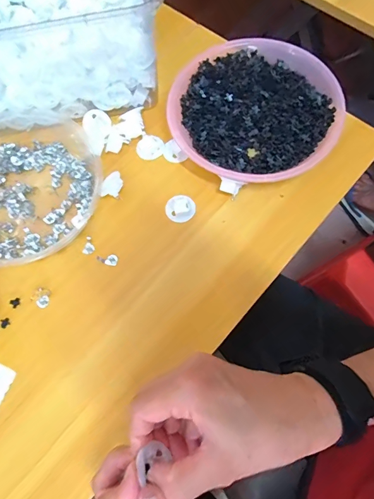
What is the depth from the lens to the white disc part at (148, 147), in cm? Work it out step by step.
Opposite edges: (136, 147), (164, 147)
Actual span parallel to the image plane: about 3.4 cm
Apparent span = 164 - 136 = 28 px
Focal length: about 360 px
Distance from the camera = focal length * actual span / apparent span = 360 * 3.4 / 28 = 43.7 cm
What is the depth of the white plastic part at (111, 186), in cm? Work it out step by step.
Opposite edges: (115, 171), (115, 198)
Actual span parallel to the image plane: about 3.1 cm
Apparent span = 198 - 171 = 27 px
Distance from the camera = focal length * actual span / apparent span = 360 * 3.1 / 27 = 41.3 cm
